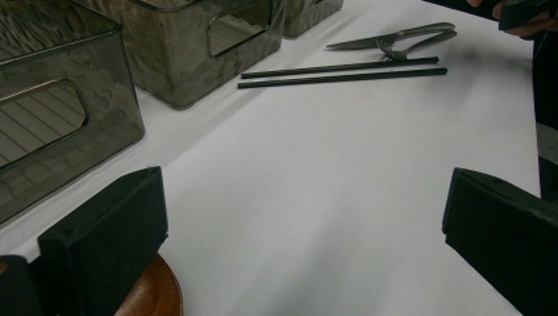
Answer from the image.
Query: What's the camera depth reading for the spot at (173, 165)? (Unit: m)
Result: 0.191
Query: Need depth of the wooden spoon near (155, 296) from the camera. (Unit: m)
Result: 0.126
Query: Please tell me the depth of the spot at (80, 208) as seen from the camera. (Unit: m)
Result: 0.065
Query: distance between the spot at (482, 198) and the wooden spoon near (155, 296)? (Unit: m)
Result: 0.130
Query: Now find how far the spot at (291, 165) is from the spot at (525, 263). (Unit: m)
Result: 0.150
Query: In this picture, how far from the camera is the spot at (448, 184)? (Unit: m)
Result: 0.212
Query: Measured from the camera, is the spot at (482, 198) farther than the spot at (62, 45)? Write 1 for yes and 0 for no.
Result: 0
